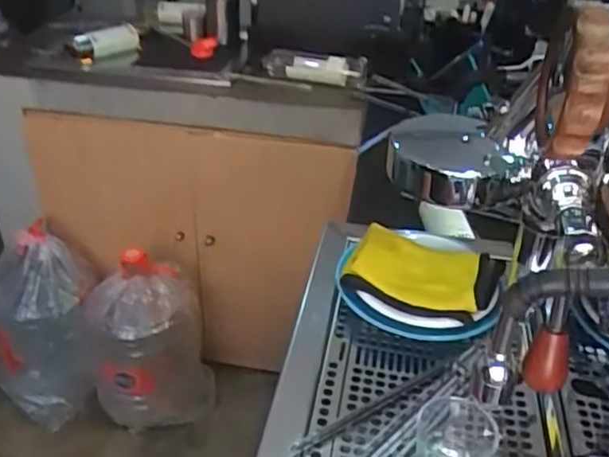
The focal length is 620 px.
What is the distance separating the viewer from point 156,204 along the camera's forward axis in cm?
167.0

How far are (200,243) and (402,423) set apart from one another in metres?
1.266

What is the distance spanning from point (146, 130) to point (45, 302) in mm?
507

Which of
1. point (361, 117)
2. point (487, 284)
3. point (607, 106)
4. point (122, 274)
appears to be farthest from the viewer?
point (122, 274)

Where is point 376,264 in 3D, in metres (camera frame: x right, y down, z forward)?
(0.066, 0.033, 0.567)

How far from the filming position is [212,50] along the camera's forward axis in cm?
169.9

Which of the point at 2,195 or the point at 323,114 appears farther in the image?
the point at 2,195

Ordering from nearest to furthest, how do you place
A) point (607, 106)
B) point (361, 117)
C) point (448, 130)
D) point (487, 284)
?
point (607, 106), point (448, 130), point (487, 284), point (361, 117)

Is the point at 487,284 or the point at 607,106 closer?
the point at 607,106

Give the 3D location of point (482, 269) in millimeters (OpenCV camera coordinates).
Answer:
(168, 38, 582)

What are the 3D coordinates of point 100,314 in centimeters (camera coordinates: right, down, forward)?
(-50.0, 21.0, 152.8)

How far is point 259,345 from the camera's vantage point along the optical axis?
5.920 feet

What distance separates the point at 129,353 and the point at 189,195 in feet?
1.380

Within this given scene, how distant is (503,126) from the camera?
1.291ft

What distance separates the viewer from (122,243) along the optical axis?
177.6 centimetres

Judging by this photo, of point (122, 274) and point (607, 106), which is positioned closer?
point (607, 106)

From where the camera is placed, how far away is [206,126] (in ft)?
4.802

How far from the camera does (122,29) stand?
1.672 meters

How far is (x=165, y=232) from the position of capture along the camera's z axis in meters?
1.706

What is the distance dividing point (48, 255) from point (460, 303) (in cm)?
130.2

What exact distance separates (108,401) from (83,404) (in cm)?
8.2

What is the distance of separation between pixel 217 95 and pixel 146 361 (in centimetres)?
68.0

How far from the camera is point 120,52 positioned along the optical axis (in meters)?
1.685
